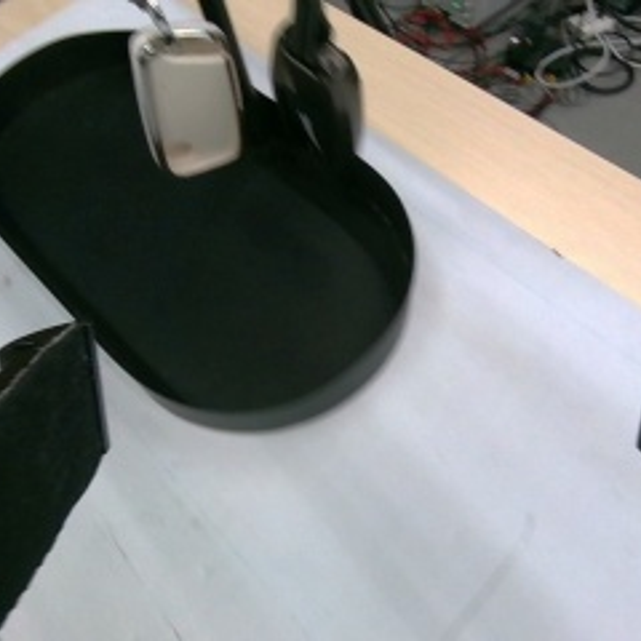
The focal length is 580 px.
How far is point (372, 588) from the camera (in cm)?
22.5
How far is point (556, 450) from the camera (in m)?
0.241
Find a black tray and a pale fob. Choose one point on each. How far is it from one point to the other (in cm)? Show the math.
Black tray: at (233, 271), depth ≈ 30.1 cm
Pale fob: at (190, 97), depth ≈ 23.0 cm
Offset across the image ≈ 6.4 cm
Depth offset = 30.1 − 23.0 = 7.1 cm
Distance = √(offset across the image² + depth offset²) = √(6.4² + 7.1²) = 9.6 cm
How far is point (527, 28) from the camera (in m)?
1.257
